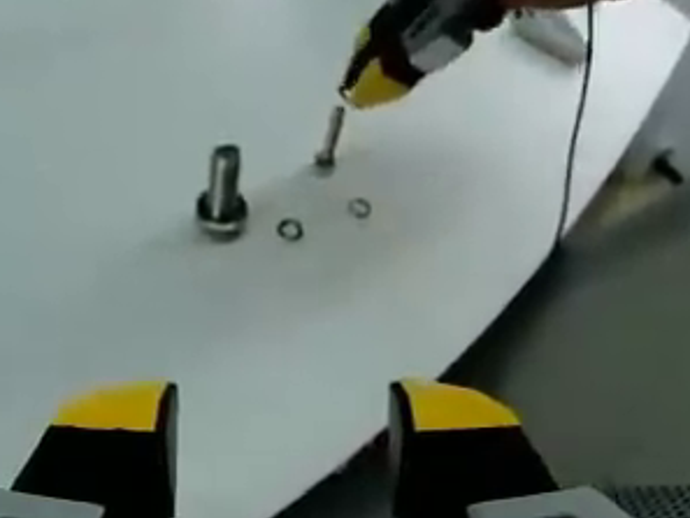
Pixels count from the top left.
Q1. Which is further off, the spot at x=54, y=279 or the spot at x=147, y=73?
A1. spot at x=147, y=73

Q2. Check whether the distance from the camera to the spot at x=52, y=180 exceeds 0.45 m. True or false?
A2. False

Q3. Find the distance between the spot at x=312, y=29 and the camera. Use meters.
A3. 0.534

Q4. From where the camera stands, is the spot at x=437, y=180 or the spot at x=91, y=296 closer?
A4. spot at x=91, y=296

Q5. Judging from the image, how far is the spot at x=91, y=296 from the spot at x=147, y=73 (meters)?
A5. 0.244

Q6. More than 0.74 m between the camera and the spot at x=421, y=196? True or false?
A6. False

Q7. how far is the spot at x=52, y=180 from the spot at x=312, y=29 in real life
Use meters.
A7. 0.356

